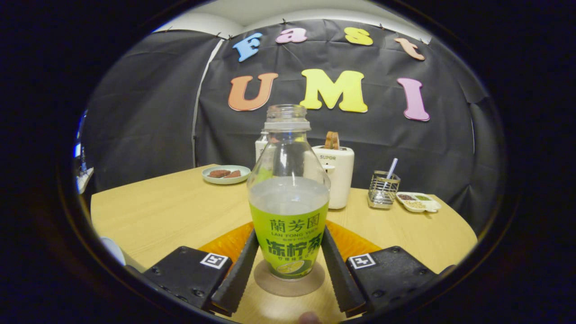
The bottle at 289,197 or the spot at pixel 310,89: which one is farther away from the camera?
Answer: the spot at pixel 310,89
does the spot at pixel 390,92 exceed 1000 millimeters in distance from the camera
Yes or no?
Answer: no
Less than 1000 millimeters between the lens and the spot at pixel 240,145? Yes or no?
Answer: yes
Give me the range from the camera to the spot at pixel 394,225. Use millimeters.
Answer: 225 millimeters
Camera distance of the spot at pixel 230,145, in millimeters?
Answer: 783 millimeters
Is the spot at pixel 192,144 or the spot at pixel 382,181 the nearer one?
Answer: the spot at pixel 382,181
how about the toaster at 337,176, is it farther than 100 millimeters from the camera
Yes or no?
Answer: yes
Distance of the bottle at 289,197 relative to the toaster at 337,176, in millimeters?
Answer: 232 millimeters
